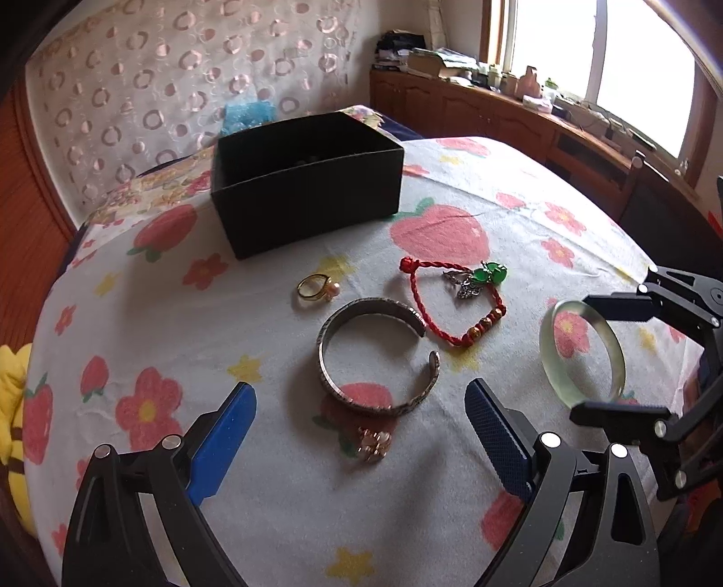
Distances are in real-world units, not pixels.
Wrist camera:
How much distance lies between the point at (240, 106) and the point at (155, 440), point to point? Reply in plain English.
Roughly 202.1 centimetres.
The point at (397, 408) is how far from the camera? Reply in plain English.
11.1 centimetres.
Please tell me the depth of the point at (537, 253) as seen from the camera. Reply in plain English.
It's 18.4 centimetres away.
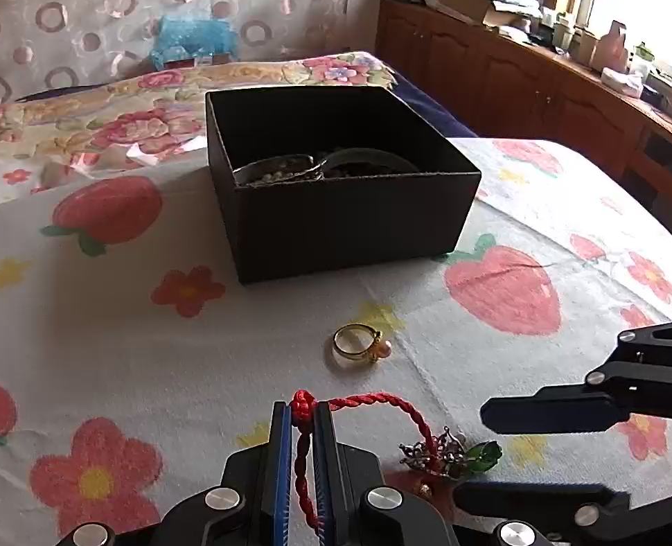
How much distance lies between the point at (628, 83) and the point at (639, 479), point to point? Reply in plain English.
Roughly 140.6 centimetres.
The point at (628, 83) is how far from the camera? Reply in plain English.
104.3 centimetres.
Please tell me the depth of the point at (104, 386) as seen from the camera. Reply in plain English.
It's 15.2 centimetres away.
